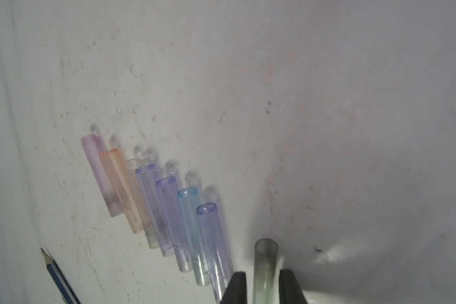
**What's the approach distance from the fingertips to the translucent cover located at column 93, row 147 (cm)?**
5.6 cm

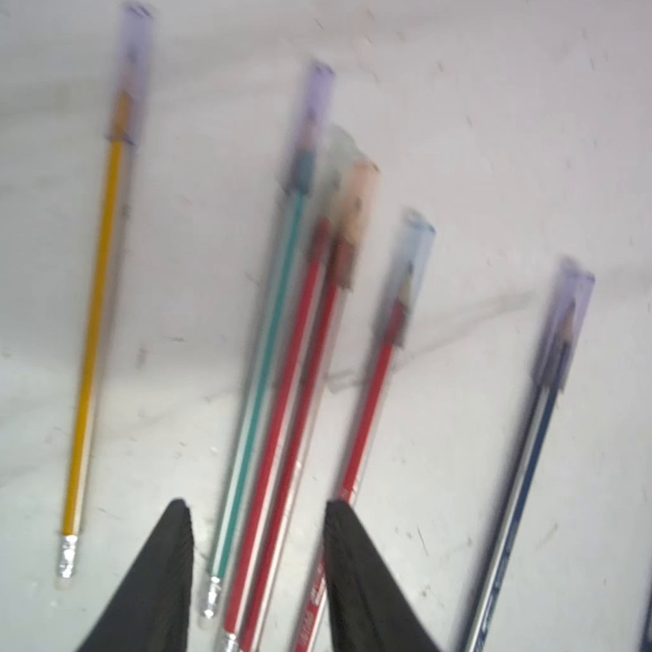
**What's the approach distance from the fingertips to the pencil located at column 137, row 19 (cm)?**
12.7 cm

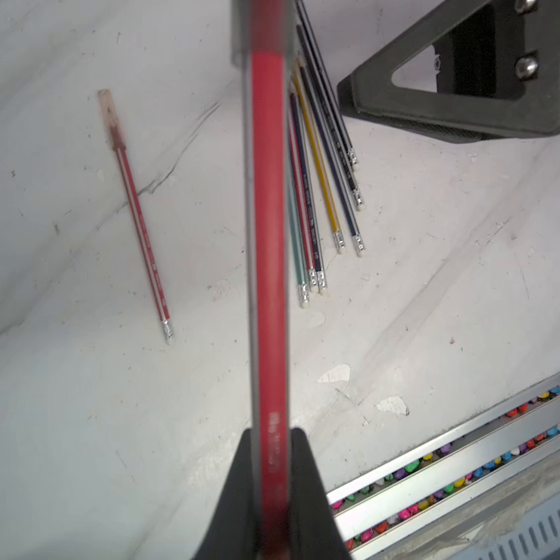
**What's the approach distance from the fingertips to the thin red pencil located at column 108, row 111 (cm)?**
23.4 cm

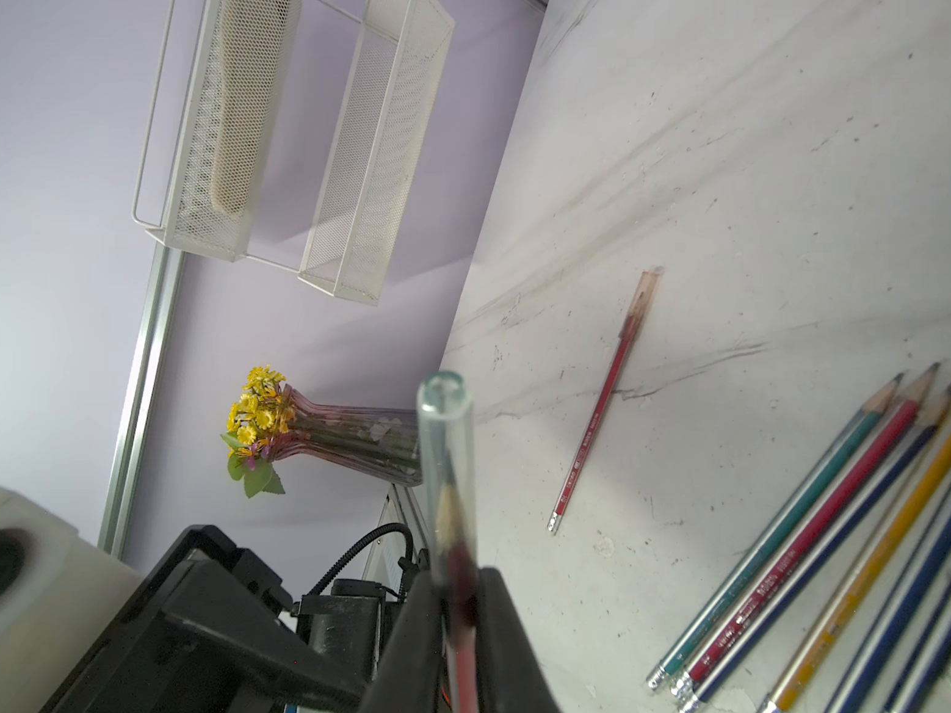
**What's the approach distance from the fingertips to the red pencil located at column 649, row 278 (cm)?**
22.3 cm

